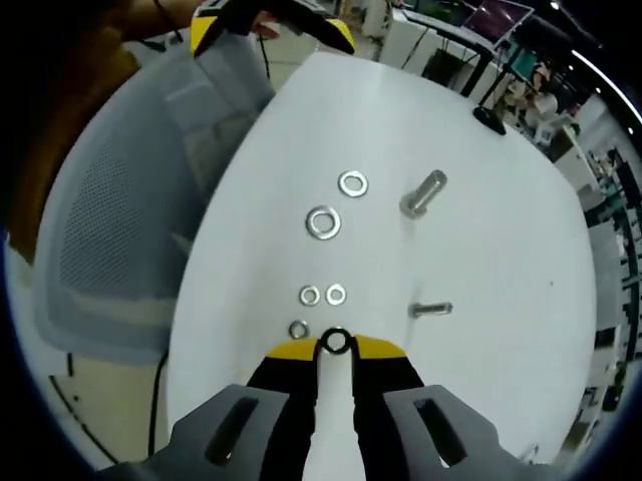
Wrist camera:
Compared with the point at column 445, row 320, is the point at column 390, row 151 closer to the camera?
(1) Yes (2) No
2
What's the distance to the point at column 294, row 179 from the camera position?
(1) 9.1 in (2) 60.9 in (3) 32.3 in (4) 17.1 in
1
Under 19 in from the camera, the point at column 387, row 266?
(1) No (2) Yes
2
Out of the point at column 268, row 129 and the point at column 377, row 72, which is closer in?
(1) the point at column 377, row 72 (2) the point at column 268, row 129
2
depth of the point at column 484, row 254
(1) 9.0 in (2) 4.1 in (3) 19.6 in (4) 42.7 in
1
